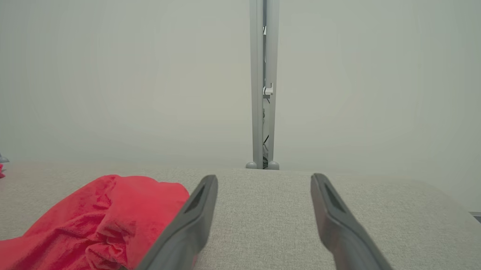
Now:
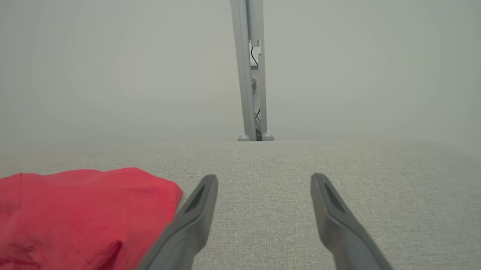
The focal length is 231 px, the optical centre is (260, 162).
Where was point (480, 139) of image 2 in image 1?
[468, 180]
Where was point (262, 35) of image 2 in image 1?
[275, 75]
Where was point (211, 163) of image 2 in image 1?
[227, 187]
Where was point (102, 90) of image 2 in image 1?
[130, 113]
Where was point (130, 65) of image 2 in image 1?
[158, 95]
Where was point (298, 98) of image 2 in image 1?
[302, 133]
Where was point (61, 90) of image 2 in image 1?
[94, 111]
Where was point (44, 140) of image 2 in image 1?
[70, 153]
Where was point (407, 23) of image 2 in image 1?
[400, 76]
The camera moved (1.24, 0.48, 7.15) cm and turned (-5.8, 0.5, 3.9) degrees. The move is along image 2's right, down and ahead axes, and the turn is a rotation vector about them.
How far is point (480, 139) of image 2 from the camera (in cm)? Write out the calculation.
Same point in image 1: (468, 180)
Lens distortion: too large to triangulate
Estimated depth ≈ 70.4 cm
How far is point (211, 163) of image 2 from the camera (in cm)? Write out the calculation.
Same point in image 1: (227, 187)
Lens distortion: small
With the camera's turn undone = (227, 187) rotated by (5.8, -0.5, -3.9) degrees = (226, 166)
Shift in x = 226 - 211 = 15 px
Pixels from centre = 226 - 260 = -34 px
Depth = (focal length * move right - pixels from centre * move ahead) / shift = (231 * 1.24 - (-34) * 7.15) / 15 = (286.44 - (-243.1)) / 15 = 529.54 / 15 = 35.3 cm
